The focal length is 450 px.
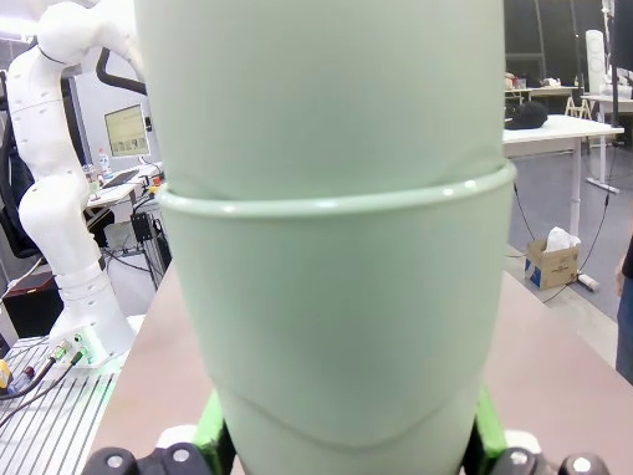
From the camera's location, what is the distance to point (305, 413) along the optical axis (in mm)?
77

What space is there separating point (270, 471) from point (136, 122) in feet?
11.019

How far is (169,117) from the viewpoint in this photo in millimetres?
68

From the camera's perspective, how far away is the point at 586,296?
2010 millimetres

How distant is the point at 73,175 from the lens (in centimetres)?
78.6

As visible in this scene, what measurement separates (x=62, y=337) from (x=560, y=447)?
91.6cm

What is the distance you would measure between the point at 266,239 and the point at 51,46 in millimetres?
815

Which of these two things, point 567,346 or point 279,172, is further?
point 567,346

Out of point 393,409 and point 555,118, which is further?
point 555,118

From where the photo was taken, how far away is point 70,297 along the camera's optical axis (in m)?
0.818

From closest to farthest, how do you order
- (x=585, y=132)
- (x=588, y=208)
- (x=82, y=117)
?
(x=585, y=132), (x=588, y=208), (x=82, y=117)

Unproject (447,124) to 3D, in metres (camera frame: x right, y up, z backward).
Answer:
(0.019, 0.016, -0.061)

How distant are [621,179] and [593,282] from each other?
7.799ft

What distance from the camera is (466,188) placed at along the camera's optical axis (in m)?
0.065

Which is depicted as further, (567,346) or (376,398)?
(567,346)

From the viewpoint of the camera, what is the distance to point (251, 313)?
71 mm

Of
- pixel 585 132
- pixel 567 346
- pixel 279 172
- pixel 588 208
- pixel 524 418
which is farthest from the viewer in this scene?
pixel 588 208

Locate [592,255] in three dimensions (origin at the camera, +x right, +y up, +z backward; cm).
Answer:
(172.6, -9.8, -241.5)

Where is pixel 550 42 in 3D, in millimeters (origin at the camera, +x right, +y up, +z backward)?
(3400, 2886, -5469)

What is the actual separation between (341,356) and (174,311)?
2.368 feet

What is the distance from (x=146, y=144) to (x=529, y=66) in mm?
5384

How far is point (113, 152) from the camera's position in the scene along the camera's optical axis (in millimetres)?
3248

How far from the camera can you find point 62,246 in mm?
758
